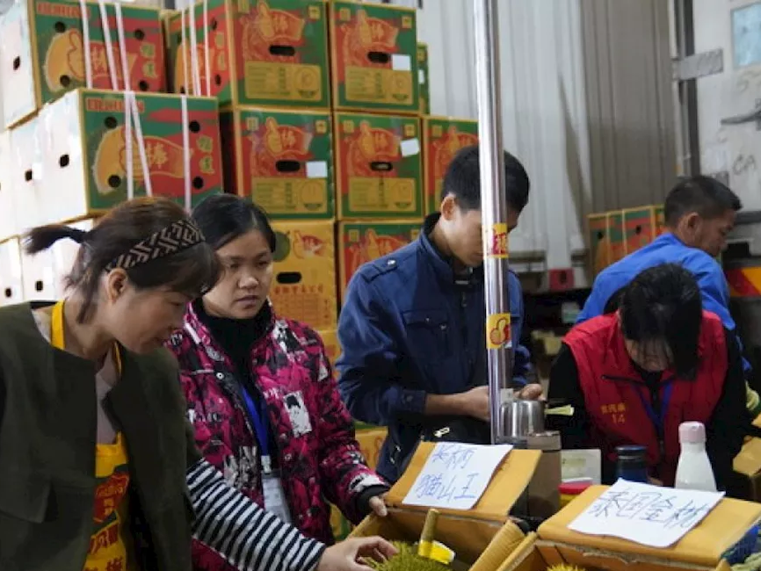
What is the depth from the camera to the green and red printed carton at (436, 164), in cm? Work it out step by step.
Opposite edges: (433, 116), (433, 212)
Real size across the view: about 39.6 cm
Size in the image = 212 - 116 = 96 px
Focal length: about 980 px
Depth = focal length * real size / size in the image = 980 * 39.6 / 96 = 404.2 cm
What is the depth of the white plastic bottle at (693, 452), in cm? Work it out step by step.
Opposite edges: (700, 422), (694, 490)
Real size across the view: about 11.8 cm
Size in the image = sqrt((700 - 694)^2 + (490 - 422)^2) = 68 px
Depth = focal length * real size / size in the image = 980 * 11.8 / 68 = 170.1 cm
